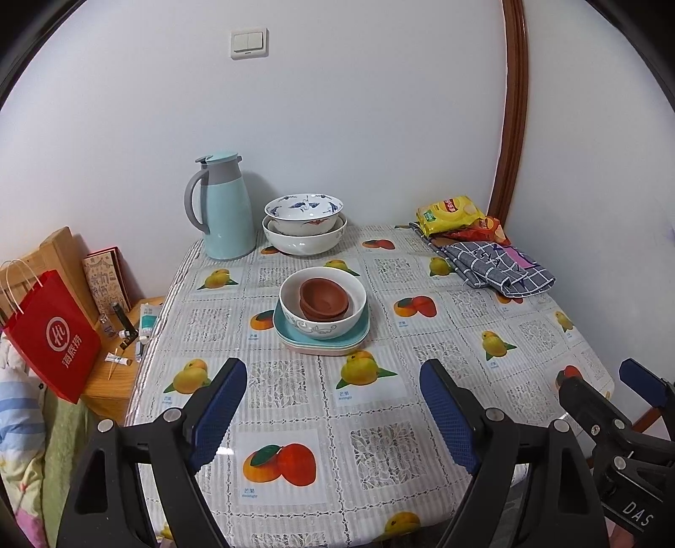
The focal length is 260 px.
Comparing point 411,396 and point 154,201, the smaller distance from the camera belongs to point 411,396.
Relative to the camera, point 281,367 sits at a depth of 35 centimetres.
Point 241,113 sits 49 centimetres from the camera.
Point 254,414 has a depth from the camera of 29 centimetres.
